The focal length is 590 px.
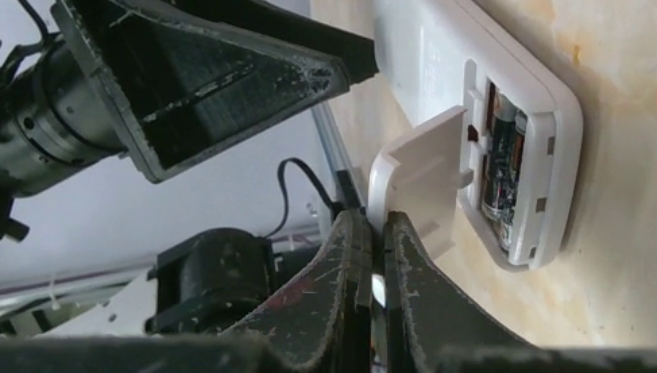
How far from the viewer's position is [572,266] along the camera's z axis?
146 mm

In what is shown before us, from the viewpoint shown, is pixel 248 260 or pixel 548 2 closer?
pixel 548 2

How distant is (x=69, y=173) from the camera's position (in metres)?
0.31

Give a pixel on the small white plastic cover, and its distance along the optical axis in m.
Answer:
(422, 172), 0.145 m

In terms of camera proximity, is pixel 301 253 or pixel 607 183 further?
pixel 301 253

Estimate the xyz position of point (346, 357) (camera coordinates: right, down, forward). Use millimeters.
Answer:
(2, 19, 66)

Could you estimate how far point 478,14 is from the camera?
157 mm

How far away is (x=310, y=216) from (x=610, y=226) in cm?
70.0

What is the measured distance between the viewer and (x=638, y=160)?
0.361 feet

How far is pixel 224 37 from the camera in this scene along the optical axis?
0.22 meters

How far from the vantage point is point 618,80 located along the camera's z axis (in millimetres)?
111

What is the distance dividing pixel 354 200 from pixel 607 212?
1.227ft

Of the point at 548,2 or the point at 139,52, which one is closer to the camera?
the point at 548,2

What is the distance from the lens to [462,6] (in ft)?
0.54

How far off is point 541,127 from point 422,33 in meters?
0.07

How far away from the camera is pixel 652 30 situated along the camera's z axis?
0.322 ft

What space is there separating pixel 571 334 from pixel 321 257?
8.5cm

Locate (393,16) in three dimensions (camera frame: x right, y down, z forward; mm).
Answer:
(23, -61, 205)
